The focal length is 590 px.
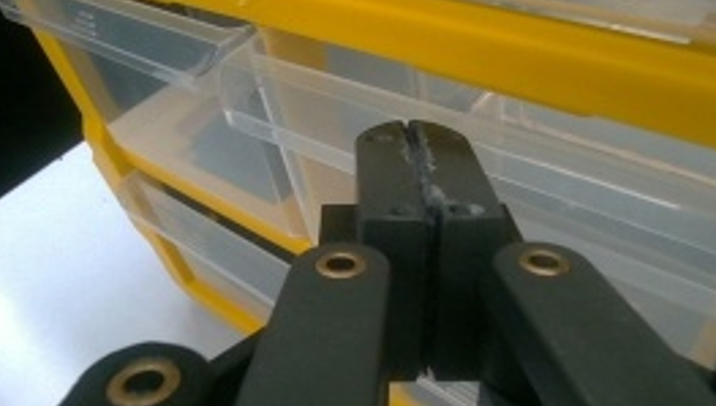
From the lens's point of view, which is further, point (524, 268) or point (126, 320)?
point (126, 320)

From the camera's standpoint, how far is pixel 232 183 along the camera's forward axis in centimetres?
22.6

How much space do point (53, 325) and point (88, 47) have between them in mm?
238

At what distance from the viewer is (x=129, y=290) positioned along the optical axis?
14.26 inches

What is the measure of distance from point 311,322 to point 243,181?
0.161 m

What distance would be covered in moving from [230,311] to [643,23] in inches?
10.19

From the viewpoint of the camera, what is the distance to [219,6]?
143mm

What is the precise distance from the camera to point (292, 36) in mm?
141

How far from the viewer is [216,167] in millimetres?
229

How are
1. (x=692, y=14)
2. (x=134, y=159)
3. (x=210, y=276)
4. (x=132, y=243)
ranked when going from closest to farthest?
(x=692, y=14) → (x=134, y=159) → (x=210, y=276) → (x=132, y=243)

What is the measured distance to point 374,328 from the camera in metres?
0.065

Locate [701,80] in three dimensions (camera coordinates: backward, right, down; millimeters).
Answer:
(-82, 49, -17)

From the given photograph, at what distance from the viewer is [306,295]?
7.1 centimetres

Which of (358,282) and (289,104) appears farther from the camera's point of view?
(289,104)

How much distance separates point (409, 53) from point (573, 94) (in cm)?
3.2

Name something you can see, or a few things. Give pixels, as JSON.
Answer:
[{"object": "clear middle-row drawer", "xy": [548, 183]}]

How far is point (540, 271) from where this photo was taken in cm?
7.5

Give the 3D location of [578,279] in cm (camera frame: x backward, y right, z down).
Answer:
(-7.3, 2.7, 0.9)
